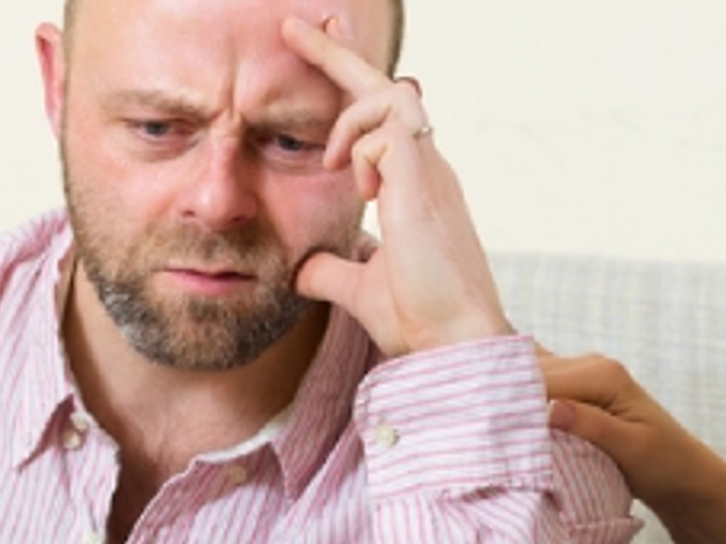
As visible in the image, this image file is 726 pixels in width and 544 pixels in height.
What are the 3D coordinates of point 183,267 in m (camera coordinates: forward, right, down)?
(1.53, -0.11, 0.00)

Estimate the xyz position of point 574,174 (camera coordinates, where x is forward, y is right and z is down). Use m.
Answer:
(2.49, 0.21, -0.10)

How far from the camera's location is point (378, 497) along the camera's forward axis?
4.93ft

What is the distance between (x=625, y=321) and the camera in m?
2.19

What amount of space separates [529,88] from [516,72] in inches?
0.8

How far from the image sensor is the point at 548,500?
1.50 m

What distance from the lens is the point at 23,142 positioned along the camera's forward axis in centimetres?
258

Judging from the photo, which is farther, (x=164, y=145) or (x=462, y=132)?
(x=462, y=132)

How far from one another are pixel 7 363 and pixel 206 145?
26 cm

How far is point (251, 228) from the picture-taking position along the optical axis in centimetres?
154

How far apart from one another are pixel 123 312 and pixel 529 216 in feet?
3.25

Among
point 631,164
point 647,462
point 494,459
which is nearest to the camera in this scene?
point 494,459

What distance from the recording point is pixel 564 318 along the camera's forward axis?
86.5 inches

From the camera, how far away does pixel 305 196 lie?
1555mm

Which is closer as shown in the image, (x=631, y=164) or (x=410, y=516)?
(x=410, y=516)

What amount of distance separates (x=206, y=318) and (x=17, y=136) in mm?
1075

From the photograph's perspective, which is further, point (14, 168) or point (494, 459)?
point (14, 168)

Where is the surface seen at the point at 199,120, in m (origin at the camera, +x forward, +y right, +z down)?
(1.52, -0.10, -0.09)

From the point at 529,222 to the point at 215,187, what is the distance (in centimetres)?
102

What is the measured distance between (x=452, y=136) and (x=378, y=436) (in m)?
1.02

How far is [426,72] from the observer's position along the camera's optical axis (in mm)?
2491

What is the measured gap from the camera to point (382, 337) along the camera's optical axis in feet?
4.99

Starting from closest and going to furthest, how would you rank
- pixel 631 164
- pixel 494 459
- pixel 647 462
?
pixel 494 459 < pixel 647 462 < pixel 631 164
